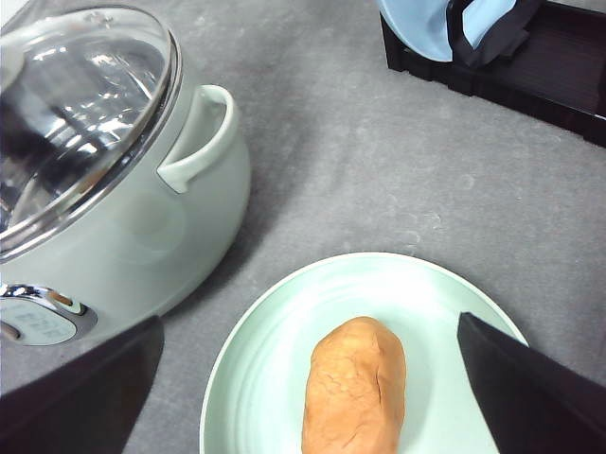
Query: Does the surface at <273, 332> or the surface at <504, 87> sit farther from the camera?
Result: The surface at <504, 87>
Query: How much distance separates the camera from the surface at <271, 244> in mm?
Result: Roughly 353 mm
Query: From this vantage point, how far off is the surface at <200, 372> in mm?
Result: Roughly 312 mm
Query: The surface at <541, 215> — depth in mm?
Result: Roughly 303 mm
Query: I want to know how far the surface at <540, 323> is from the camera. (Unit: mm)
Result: Roughly 267 mm
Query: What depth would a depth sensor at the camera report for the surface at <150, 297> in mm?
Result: Roughly 295 mm
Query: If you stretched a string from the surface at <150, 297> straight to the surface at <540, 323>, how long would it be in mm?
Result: Roughly 254 mm
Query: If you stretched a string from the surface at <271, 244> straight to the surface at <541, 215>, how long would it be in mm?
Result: Roughly 203 mm
